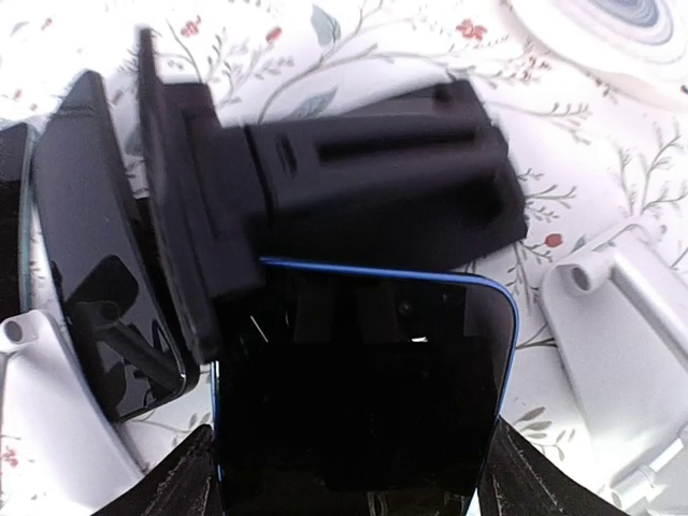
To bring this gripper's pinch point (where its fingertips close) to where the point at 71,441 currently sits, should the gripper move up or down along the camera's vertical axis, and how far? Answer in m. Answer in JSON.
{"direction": "down", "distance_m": 0.039}

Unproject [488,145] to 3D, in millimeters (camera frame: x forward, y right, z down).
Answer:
(120, 51, -39)

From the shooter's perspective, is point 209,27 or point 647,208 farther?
point 209,27

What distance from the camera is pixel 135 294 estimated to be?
0.374 feet

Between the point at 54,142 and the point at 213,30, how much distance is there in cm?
9.4

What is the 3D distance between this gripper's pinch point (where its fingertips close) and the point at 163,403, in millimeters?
74

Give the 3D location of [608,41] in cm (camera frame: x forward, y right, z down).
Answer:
(12.8, 13.2, -10.8)

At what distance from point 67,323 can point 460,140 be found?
0.18 metres

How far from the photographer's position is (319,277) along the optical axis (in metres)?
0.09

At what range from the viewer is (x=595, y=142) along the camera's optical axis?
5.26 inches

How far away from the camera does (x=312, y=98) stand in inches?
5.57

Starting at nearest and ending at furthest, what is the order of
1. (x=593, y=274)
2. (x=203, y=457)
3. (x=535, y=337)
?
(x=203, y=457) < (x=593, y=274) < (x=535, y=337)

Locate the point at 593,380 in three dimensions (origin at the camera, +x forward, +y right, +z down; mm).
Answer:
(120, 101, 50)

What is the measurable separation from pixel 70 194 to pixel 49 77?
110 millimetres

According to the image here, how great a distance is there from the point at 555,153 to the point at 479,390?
10.7 centimetres

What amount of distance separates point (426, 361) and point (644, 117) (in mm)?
170

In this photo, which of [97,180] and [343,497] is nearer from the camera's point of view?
[343,497]

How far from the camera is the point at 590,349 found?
0.398ft

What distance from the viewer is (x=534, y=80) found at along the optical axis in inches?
5.43

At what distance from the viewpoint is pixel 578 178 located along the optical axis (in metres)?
0.13

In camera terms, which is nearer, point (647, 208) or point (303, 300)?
point (303, 300)

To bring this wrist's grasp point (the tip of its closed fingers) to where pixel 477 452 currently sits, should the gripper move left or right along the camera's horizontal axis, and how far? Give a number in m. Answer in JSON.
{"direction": "right", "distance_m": 0.033}

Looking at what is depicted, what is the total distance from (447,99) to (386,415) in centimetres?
11.0

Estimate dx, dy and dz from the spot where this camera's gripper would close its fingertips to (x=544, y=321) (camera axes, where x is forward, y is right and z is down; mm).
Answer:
(34, 76, -27)

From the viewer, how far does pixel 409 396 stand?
8.4 centimetres

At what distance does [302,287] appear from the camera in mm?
86

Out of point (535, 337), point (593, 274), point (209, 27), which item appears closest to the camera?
point (593, 274)
